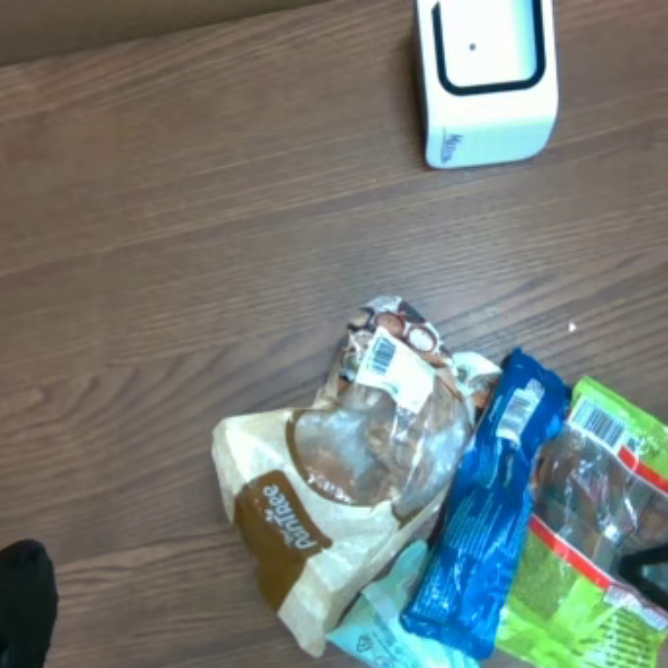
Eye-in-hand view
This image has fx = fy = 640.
- Let me know the depth of the white label at column 394, row 371.
A: 23.4 centimeters B: 12.9 centimeters C: 42.6 centimeters D: 7.1 centimeters
- C
- Check whether the width of the white label at column 394, row 371 is under 7 centimeters.
A: Yes B: No
- A
- Need to know how long the white label at column 394, row 371 is before moving on.
A: 5.1 centimeters B: 10.4 centimeters
- A
